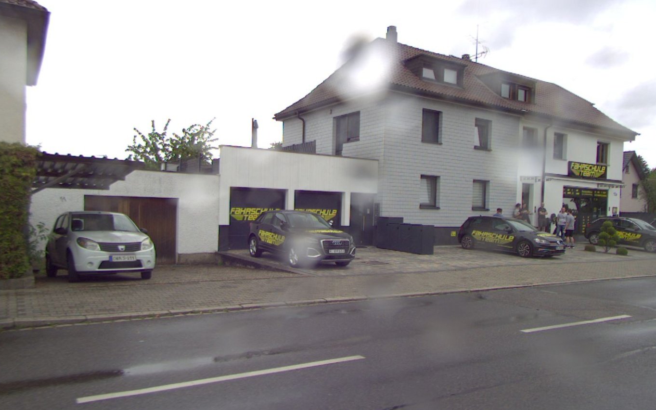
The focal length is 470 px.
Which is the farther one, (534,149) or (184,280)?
(534,149)

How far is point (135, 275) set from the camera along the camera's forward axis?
932 centimetres

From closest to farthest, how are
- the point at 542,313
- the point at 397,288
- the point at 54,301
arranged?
the point at 54,301, the point at 542,313, the point at 397,288

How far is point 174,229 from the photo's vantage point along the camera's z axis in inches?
620

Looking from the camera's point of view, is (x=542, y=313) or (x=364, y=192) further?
(x=364, y=192)

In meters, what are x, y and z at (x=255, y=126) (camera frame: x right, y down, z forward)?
(-3.04, -3.15, 19.64)

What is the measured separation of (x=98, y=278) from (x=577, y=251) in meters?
18.6

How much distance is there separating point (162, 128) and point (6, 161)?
76.9 feet

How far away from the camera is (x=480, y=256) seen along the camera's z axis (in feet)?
54.4

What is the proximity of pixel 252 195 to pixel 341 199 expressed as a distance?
397 cm

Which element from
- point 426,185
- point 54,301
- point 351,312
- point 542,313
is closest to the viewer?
point 54,301

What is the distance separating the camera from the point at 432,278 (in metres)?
11.7

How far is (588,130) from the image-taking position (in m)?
29.5

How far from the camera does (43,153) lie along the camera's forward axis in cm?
830

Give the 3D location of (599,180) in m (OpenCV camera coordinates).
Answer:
(16.35, -1.39, 30.26)

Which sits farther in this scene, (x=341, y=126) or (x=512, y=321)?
(x=341, y=126)

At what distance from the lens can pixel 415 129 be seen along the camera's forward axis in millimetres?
21336

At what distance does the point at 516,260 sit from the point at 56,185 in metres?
14.5

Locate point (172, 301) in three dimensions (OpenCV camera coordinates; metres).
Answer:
(-2.56, 1.52, 7.54)

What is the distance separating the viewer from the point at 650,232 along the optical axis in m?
24.6

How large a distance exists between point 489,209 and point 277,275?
16676 millimetres

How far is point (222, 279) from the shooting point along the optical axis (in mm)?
9592

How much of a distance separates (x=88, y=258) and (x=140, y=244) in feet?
3.30
